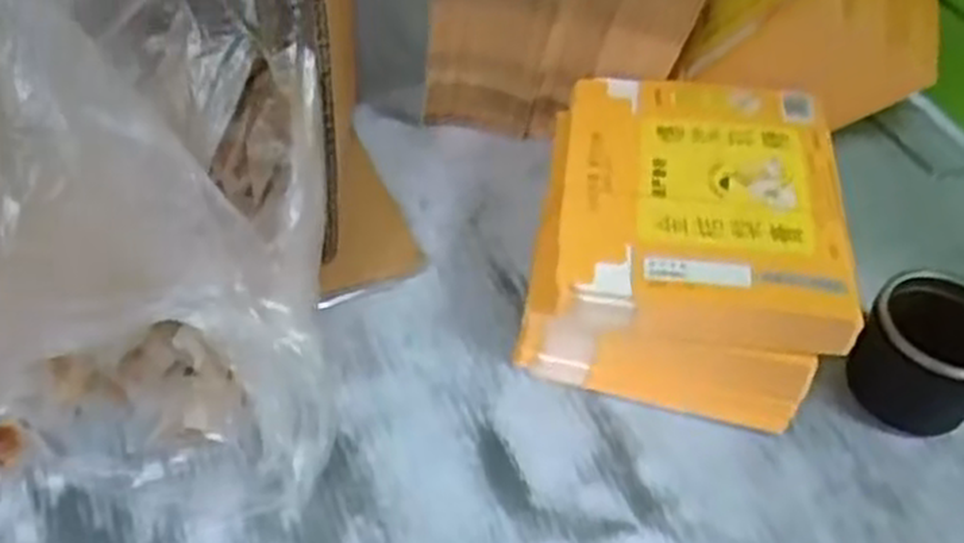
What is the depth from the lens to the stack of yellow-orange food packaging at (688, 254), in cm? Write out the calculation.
Opposite edges: (694, 82), (694, 415)
Actual span across the line of sight ≈ 17.7 cm
Span in the image = 415 - 82 = 333 px
Focal length ≈ 990 px
Depth = focal length × actual span / span in the image = 990 × 17.7 / 333 = 52.6 cm
